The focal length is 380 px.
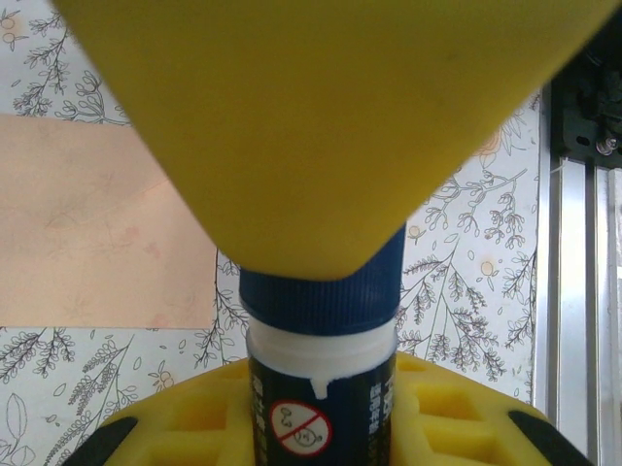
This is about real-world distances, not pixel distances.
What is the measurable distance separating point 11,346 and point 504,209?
0.974ft

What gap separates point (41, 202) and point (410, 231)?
21.0 centimetres

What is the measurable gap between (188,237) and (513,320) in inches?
8.18

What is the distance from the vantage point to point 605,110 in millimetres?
273

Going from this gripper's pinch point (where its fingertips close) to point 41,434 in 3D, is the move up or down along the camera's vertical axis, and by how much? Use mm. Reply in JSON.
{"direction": "down", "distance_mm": 63}

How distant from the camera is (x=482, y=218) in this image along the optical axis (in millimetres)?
251

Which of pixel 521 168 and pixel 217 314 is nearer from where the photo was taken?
pixel 217 314

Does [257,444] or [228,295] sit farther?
[228,295]

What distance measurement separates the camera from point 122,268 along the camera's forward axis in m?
0.200

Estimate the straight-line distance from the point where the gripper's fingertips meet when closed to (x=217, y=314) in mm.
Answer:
126

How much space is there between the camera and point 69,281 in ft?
0.636

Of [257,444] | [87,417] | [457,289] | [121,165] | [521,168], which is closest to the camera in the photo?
[257,444]

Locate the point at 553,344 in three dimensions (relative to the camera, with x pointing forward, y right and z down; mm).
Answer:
(244, 156, 72)

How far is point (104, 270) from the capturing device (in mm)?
198

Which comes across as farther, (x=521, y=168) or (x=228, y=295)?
(x=521, y=168)

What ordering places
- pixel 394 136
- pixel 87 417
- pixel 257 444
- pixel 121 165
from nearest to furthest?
pixel 394 136
pixel 257 444
pixel 87 417
pixel 121 165

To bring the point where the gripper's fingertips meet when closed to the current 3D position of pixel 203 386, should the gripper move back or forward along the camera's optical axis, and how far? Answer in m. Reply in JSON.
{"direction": "back", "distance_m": 0.020}

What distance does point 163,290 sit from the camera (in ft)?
0.664

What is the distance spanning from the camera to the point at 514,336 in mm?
240

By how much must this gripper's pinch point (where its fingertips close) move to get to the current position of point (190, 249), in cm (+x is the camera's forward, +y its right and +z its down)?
(11.5, -7.0, -2.6)

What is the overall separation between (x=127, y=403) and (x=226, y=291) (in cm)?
7.4

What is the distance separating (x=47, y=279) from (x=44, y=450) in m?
0.082

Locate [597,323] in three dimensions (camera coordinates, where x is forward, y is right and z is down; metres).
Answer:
(0.253, 0.191, 0.061)

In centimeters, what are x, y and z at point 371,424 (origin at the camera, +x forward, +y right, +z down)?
(5.8, 0.9, 3.0)

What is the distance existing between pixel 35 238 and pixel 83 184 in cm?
3.6

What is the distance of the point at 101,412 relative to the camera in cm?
18.7

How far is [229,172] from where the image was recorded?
36 mm
